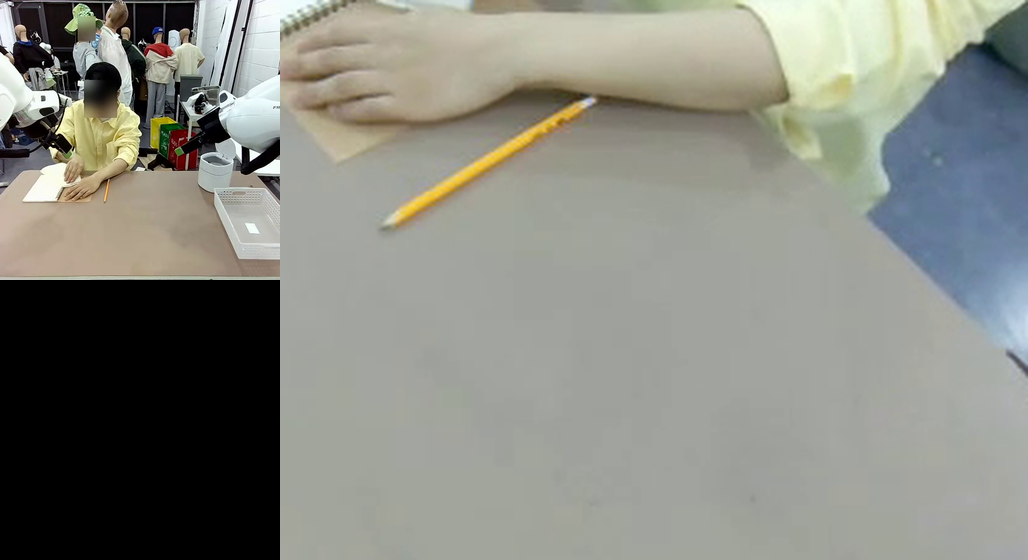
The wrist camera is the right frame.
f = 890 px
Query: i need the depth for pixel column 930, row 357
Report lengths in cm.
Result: 55.5 centimeters
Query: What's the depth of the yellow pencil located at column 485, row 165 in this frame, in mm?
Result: 570 millimeters
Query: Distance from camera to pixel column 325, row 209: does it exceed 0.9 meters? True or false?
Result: false
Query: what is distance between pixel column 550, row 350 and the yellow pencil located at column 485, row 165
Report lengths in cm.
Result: 13.8 centimeters
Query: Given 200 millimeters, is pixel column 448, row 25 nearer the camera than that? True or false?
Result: false
